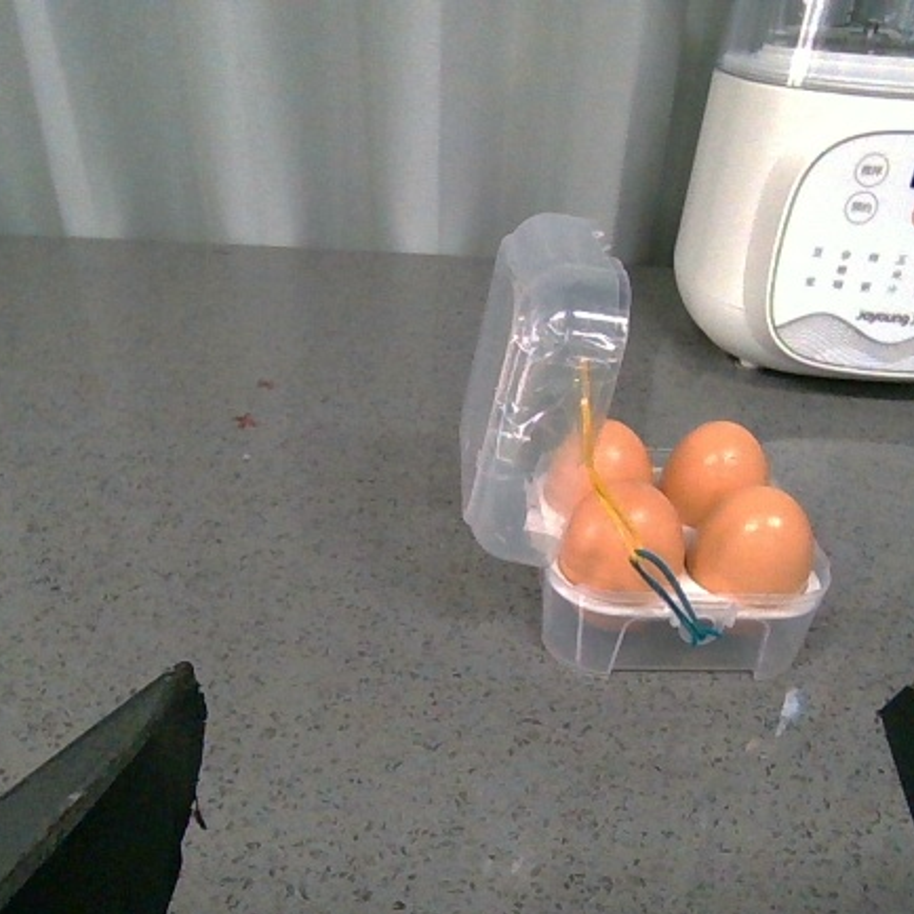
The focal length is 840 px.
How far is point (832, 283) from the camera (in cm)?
46.5
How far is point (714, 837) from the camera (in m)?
0.238
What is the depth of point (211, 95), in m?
0.671
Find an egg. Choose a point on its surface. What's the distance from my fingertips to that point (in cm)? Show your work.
Where the fingertips would meet: pixel (543, 695), depth ≈ 10.2 cm
Egg: pixel (754, 546), depth ≈ 27.6 cm
Ahead = object depth - fingertip depth = 27.6 - 10.2 = 17.4 cm
Right of the fingertips ≈ 8.5 cm
Down from the fingertips ≈ -1.2 cm
Total distance = sqrt(ahead^2 + right^2 + down^2) = sqrt(17.4^2 + 8.5^2 + (-1.2)^2) = 19.4 cm
